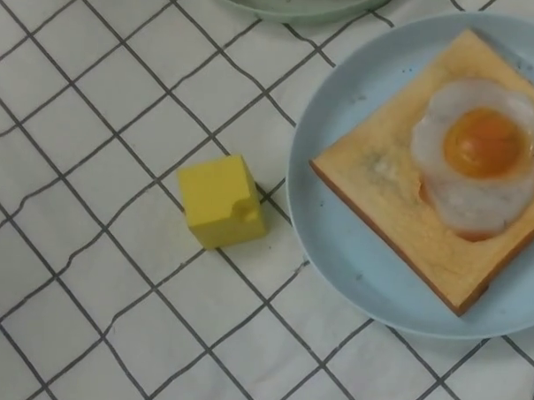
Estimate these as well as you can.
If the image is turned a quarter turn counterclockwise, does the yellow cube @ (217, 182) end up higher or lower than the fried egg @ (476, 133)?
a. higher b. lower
b.
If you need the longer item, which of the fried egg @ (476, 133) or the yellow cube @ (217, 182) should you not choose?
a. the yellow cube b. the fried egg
a.
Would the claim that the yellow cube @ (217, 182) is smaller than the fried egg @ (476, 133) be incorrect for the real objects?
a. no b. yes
a.
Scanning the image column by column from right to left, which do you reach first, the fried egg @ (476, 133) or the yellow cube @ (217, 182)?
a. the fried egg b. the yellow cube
a.
